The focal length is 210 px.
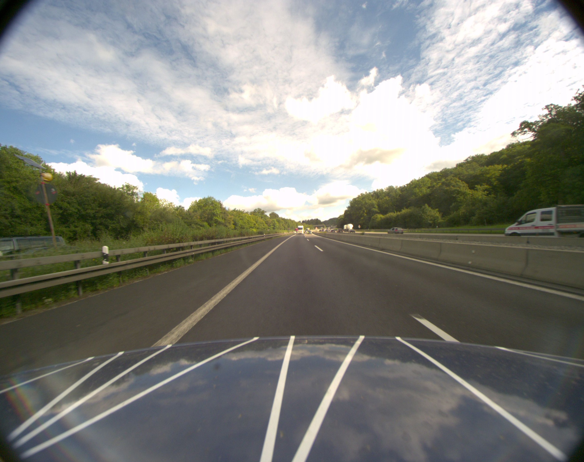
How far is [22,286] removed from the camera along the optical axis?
4518 mm

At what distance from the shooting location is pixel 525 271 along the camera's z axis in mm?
5956

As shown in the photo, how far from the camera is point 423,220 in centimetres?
6164

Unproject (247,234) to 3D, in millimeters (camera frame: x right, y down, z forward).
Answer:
(-6080, 131, 26990)

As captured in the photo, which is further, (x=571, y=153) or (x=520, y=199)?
(x=520, y=199)

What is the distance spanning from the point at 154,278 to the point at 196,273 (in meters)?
1.56

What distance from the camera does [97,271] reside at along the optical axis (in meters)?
6.55

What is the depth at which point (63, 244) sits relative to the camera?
7.23 meters

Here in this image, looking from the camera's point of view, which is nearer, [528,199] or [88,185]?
[88,185]

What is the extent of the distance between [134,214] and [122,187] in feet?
101

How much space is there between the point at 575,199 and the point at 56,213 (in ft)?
226

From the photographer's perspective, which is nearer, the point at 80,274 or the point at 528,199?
the point at 80,274

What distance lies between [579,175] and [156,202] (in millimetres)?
88035

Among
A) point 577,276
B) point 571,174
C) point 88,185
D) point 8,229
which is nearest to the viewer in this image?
point 577,276

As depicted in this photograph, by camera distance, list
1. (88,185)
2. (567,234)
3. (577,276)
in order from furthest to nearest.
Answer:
(88,185)
(567,234)
(577,276)

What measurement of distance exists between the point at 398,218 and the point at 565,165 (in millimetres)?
42134

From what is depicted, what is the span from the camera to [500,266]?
6652 mm

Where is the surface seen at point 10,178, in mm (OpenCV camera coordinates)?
(-26809, -5162, 19433)

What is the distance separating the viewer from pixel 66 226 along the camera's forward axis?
76.6 feet

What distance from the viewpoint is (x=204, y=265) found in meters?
11.0

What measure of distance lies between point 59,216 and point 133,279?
23.4 meters

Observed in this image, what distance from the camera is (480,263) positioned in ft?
24.3

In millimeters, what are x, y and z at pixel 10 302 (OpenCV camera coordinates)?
(-5782, 1408, 4198)
